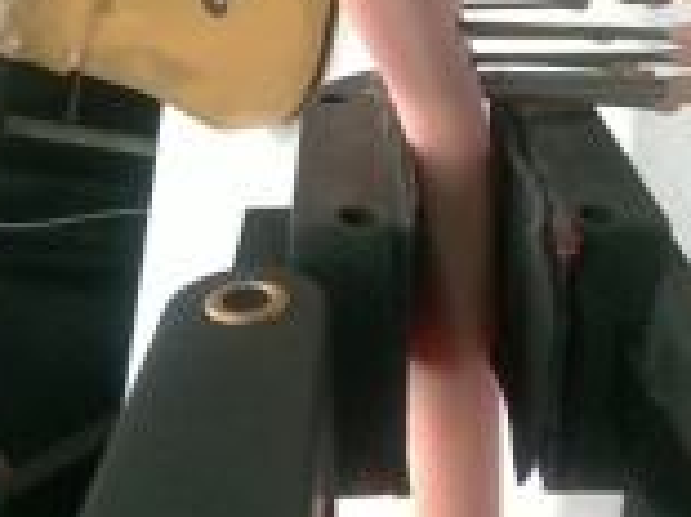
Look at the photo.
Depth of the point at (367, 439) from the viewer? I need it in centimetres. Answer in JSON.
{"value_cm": 8.7}
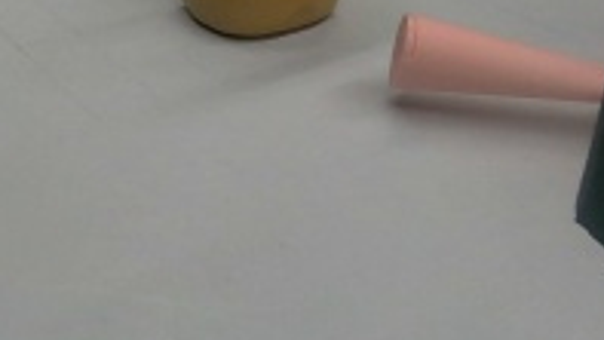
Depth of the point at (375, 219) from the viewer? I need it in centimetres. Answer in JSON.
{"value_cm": 22.8}
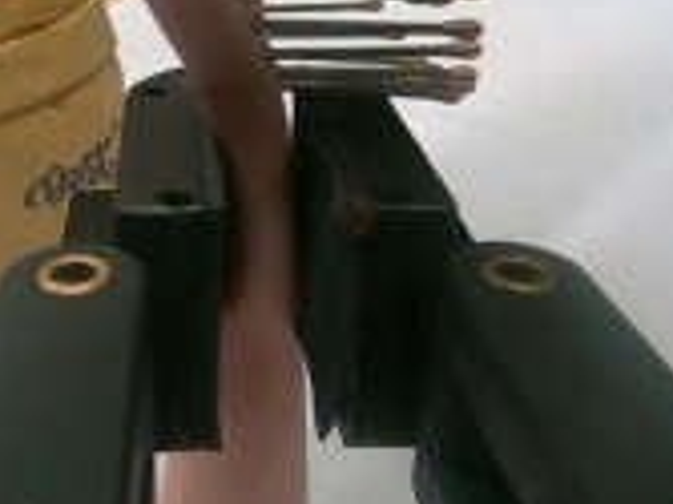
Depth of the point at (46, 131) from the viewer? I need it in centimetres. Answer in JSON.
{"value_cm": 24.5}
